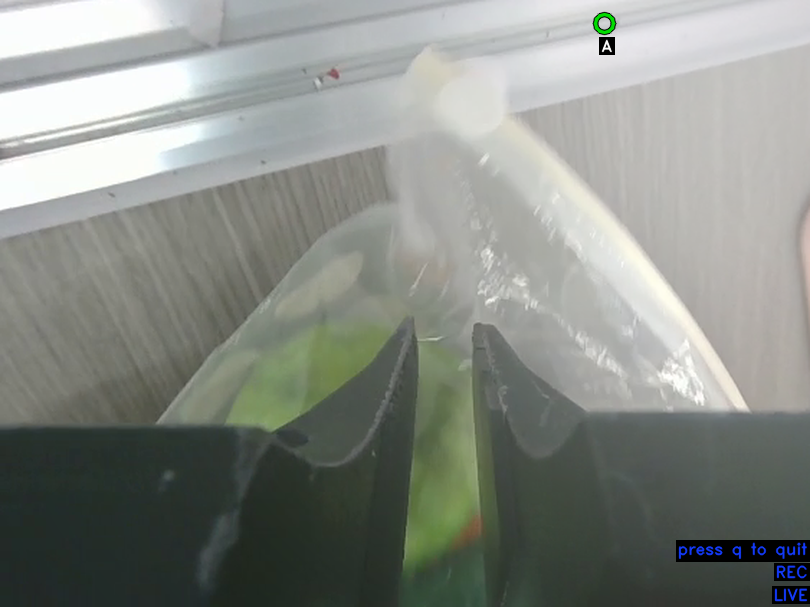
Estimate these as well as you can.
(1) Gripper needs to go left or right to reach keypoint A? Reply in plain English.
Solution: right
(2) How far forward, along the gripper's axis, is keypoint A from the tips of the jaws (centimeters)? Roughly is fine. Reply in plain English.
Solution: 10 cm.
